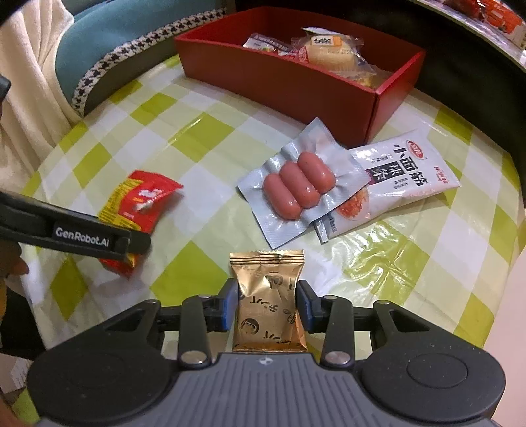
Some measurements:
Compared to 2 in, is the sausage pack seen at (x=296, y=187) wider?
yes
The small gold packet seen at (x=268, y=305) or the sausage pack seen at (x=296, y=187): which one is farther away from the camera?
the sausage pack
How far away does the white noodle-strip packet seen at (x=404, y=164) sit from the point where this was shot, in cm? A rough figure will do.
about 18 cm
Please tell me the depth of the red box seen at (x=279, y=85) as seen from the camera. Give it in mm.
about 212 mm
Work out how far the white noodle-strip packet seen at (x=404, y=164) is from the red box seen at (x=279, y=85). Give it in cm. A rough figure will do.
about 14 cm
